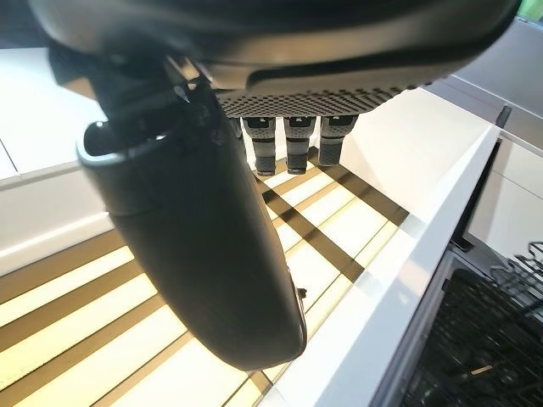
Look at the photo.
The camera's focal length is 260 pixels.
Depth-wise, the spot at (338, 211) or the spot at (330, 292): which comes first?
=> The spot at (330, 292)
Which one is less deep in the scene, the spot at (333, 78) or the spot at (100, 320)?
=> The spot at (333, 78)
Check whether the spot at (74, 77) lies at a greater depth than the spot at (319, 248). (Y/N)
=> N
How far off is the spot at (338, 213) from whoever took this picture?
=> 49.3 inches
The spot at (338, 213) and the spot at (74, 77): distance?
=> 49.6 inches
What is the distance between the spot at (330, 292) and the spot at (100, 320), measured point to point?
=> 29.5 inches
